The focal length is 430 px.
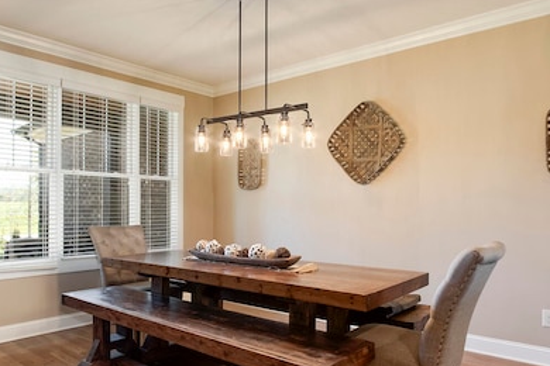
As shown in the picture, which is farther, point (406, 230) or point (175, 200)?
point (175, 200)

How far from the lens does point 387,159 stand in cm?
402

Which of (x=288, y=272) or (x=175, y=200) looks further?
(x=175, y=200)

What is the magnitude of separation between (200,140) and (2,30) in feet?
6.74

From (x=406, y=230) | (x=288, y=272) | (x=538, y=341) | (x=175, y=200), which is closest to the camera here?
(x=288, y=272)

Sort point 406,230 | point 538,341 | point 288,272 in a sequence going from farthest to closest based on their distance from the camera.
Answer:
1. point 406,230
2. point 538,341
3. point 288,272

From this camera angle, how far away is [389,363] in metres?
2.11

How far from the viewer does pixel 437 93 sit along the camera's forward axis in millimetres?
3843

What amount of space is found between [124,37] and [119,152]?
121cm

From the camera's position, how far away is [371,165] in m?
4.10

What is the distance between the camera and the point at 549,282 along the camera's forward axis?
10.8 ft

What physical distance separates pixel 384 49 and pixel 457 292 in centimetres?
272

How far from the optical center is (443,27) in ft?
12.4

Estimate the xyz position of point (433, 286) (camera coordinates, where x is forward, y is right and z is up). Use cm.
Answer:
(380, 133, -89)

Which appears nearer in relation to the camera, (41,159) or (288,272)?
(288,272)

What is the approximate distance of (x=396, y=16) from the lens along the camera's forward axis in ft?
11.6

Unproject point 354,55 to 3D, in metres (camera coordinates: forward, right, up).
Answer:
(4.26, 0.74, 1.20)

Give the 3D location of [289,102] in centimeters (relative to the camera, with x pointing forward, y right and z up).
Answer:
(475, 14, 87)

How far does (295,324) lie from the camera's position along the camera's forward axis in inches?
94.5

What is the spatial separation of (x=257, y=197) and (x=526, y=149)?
259 cm

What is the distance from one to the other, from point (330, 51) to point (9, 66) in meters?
2.90

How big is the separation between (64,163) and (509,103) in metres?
3.80

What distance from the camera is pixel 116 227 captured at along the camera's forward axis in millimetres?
3858
